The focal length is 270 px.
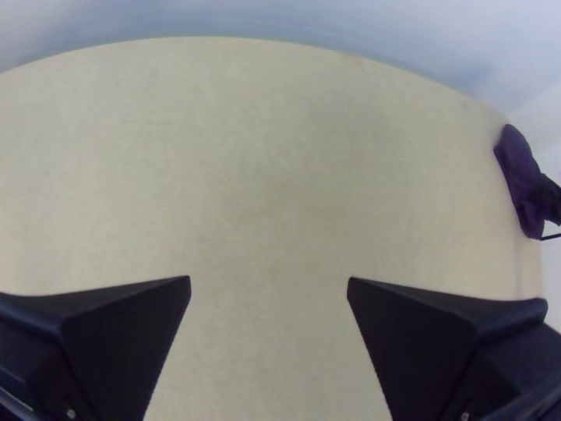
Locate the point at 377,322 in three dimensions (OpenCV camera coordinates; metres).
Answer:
(0.035, 0.039, 0.085)

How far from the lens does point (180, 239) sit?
24.2cm

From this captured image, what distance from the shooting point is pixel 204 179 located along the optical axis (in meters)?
0.26

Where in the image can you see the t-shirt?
(516,176)

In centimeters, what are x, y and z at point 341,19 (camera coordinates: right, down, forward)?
(12.2, -36.6, 41.1)

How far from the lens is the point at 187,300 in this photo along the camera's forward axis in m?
0.10

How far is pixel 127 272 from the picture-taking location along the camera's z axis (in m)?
0.22

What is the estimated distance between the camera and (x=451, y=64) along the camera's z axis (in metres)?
0.52

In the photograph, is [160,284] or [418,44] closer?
[160,284]

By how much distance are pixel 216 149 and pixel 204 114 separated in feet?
0.15

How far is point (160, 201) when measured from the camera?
0.24 meters

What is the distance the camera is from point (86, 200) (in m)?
0.22

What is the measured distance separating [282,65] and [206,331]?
0.33 metres

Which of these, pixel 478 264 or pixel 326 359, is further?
pixel 478 264

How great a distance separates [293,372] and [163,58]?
1.305ft

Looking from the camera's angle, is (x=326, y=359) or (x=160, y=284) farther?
(x=326, y=359)

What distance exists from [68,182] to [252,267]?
216 mm

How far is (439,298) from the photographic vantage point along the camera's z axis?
63 millimetres
